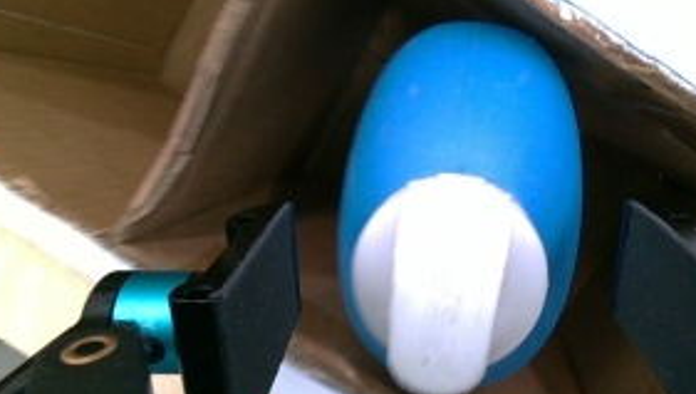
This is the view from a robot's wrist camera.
[request] Give me the range from the camera to the surface at (323, 201).
A: 13.6 cm
B: 24.9 cm
C: 7.5 cm
[reply] B: 24.9 cm
[request] Estimate depth: the surface at (194, 375).
A: 7.7 cm
B: 11.5 cm
C: 17.1 cm
D: 5.1 cm
[reply] A: 7.7 cm
[request] Estimate the distance from the camera to the surface at (239, 11).
A: 11.7 cm
B: 20.1 cm
[reply] A: 11.7 cm
[request] Find the distance between the surface at (486, 236) and the camera.
A: 21.4 cm
B: 9.7 cm
[reply] B: 9.7 cm
[request] How far does the surface at (328, 135) lie from the point of view of this shot?
A: 45.7 cm
B: 16.8 cm
C: 27.7 cm
D: 10.2 cm
[reply] C: 27.7 cm
[request] Can you tell how far the surface at (117, 172) is from the camera?
A: 9.2 cm
B: 30.3 cm
C: 55.0 cm
D: 16.7 cm
[reply] D: 16.7 cm
[request] what is distance of the surface at (142, 112) to the camera
A: 22.9 cm
B: 11.0 cm
[reply] A: 22.9 cm
[request] Estimate the distance that separates the surface at (486, 236) and the surface at (194, 375).
A: 5.4 cm
B: 2.9 cm
[reply] A: 5.4 cm
